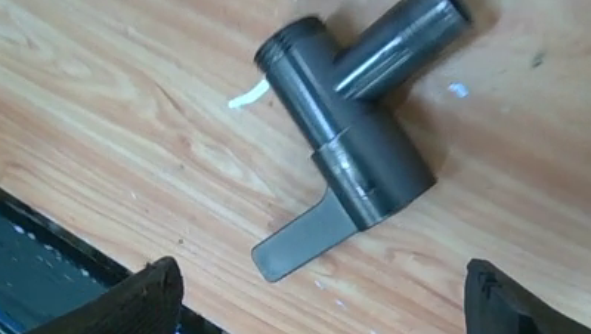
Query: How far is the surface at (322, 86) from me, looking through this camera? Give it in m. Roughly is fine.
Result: I'd say 0.19 metres.
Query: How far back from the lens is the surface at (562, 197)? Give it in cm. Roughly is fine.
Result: It's 19 centimetres away.
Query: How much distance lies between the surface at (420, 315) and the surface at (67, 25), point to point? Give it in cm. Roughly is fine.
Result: It comes to 18 centimetres.
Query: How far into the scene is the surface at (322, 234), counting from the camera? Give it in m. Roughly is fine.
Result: Close to 0.21 metres.
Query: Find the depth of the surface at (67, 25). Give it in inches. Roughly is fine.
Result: Estimated at 11 inches.
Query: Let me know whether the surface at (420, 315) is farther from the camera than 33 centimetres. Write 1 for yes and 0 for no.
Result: 0
